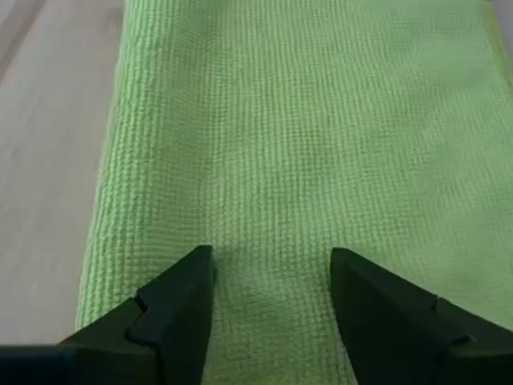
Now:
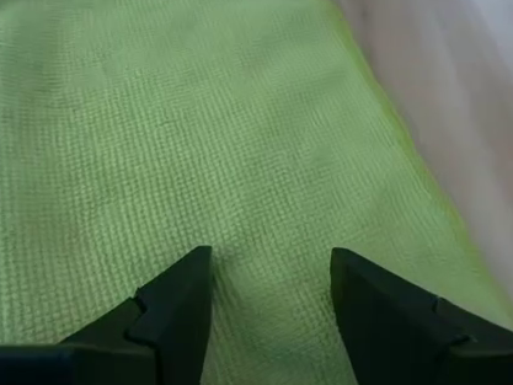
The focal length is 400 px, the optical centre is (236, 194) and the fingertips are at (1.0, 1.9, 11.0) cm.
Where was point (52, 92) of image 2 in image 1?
[212, 38]
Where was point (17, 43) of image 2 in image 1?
out of view
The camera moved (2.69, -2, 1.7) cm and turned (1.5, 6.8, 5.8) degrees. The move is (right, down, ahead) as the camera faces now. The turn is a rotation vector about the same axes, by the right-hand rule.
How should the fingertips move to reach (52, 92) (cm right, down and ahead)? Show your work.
Same point in image 1: (212, 38)
Lens distortion: small
With the camera's turn undone = (212, 38) rotated by (-1.5, -6.8, -5.8) degrees = (149, 53)
Disparity in x = 149 - 52 = 97 px
Pixels from centre = 149 - 236 = -87 px
Depth = (focal length * move right - pixels from centre * move ahead) / disparity = (400 * 2.69 - (-87) * 1.7) / 97 = (1076 - (-147.9)) / 97 = 1223.9 / 97 = 12.6 cm
Right of the camera = (x - centre x) * depth / focal length = (52 - 236) * 12.6 / 400 = -5.8 cm
Down from the camera = (y - centre y) * depth / focal length = (92 - 194) * 12.6 / 400 = -3.2 cm
Offset = (right, down, depth) - fingertips = (-5.8, -3.2, 12.6) - (1.0, 1.9, 11.0) = (-6.8, -5.1, 1.6) cm
Between the fingers? no
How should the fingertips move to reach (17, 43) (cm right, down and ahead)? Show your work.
Same point in image 1: out of view, so can't triangulate
Depth ≈ 13.7 cm
Right of the camera = (x - centre x) * depth / focal length = (17 - 236) * 13.7 / 400 = -7.5 cm
Down from the camera = (y - centre y) * depth / focal length = (43 - 194) * 13.7 / 400 = -5.2 cm
Offset = (right, down, depth) - fingertips = (-7.5, -5.2, 13.7) - (1.0, 1.9, 11.0) = (-8.5, -7.1, 2.7) cm
Between the fingers? no
